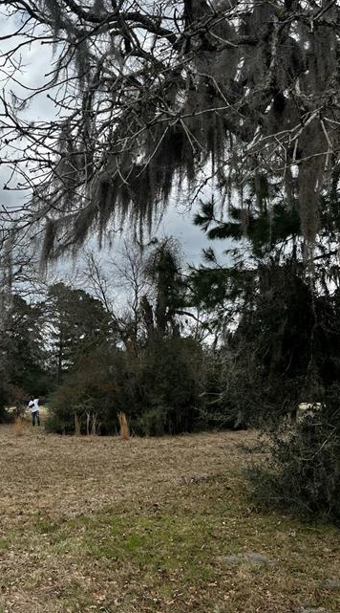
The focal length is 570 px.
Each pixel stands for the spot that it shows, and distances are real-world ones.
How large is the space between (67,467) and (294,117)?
289 inches

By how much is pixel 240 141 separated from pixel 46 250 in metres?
1.62

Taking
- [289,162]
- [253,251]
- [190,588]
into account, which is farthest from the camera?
[253,251]

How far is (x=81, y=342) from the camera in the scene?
22552mm

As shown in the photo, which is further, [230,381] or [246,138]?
[230,381]

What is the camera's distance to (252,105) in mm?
3988

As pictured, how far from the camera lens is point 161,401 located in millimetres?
15271

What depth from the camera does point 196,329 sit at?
266 inches

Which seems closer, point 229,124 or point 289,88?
point 289,88

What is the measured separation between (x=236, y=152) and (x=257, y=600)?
3.00 meters

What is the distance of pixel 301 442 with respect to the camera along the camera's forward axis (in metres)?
5.56

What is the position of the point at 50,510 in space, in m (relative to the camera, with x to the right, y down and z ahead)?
(-1.32, 2.24, 6.25)

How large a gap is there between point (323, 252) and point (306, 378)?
4.02 ft

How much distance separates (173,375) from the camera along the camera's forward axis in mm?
15478

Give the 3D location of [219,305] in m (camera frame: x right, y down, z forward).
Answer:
(0.50, -0.01, 5.77)

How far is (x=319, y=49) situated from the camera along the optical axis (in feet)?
12.9

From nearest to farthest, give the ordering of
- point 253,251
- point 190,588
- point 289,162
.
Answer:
point 289,162 → point 190,588 → point 253,251

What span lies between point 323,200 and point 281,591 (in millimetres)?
2891

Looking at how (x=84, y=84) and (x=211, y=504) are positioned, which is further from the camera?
(x=211, y=504)

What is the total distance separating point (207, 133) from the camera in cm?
443

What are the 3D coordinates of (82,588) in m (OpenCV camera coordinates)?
(-0.62, 1.98, 4.01)

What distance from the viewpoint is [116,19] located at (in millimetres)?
3802

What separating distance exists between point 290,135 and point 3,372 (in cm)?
1948
